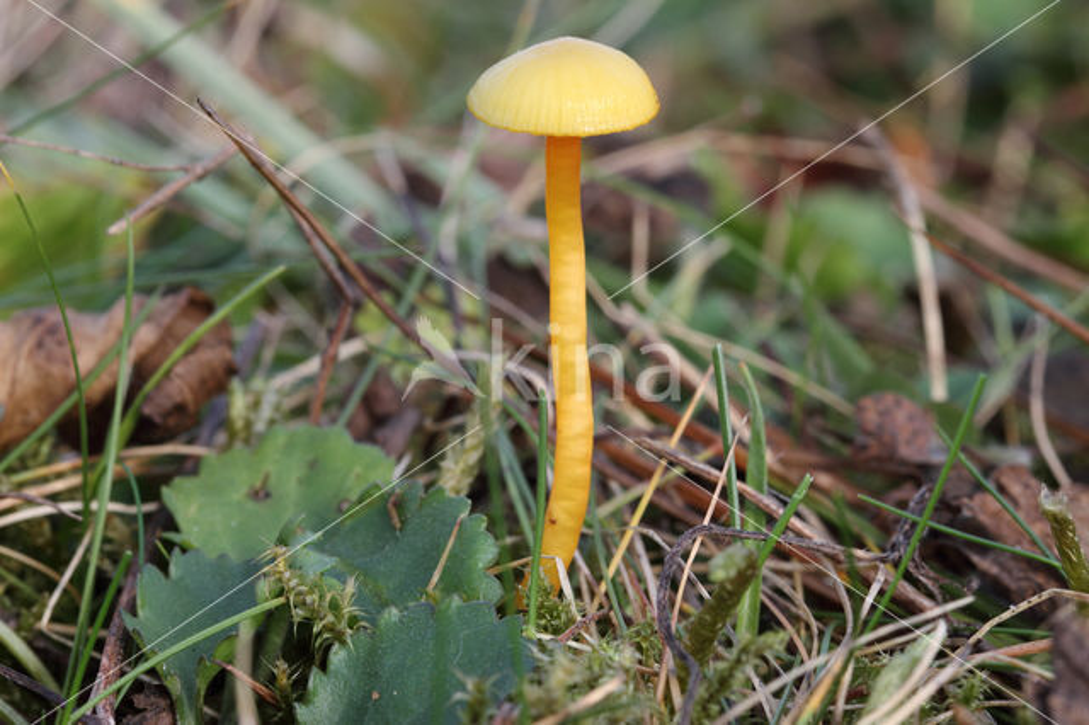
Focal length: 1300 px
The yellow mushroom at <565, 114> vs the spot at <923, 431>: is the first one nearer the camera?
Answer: yes
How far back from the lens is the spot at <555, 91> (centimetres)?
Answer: approximately 11.9 centimetres
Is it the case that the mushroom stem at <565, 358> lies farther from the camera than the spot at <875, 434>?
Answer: no
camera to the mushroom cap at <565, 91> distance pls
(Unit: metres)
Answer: approximately 0.119 metres
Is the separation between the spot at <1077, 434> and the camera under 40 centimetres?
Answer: yes
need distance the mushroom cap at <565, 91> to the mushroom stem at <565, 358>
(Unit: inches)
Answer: approximately 1.1 inches
